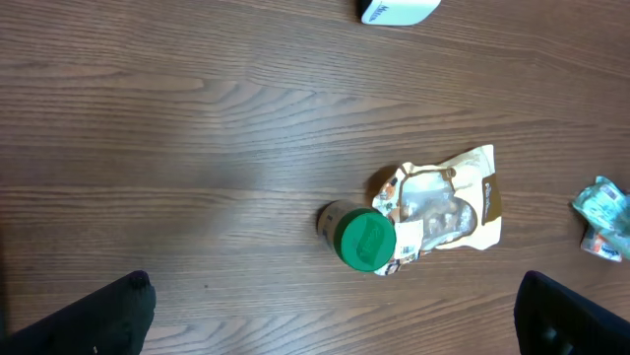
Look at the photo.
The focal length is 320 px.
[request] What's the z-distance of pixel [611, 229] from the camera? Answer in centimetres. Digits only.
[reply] 51.8
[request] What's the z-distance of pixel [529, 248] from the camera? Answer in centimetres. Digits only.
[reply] 52.3
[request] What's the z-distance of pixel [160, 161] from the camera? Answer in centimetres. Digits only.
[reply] 35.2
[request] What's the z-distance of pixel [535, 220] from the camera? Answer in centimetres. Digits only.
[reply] 52.2
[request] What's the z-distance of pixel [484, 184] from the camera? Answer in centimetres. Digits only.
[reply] 46.4
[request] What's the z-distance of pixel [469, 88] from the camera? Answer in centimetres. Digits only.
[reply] 46.3
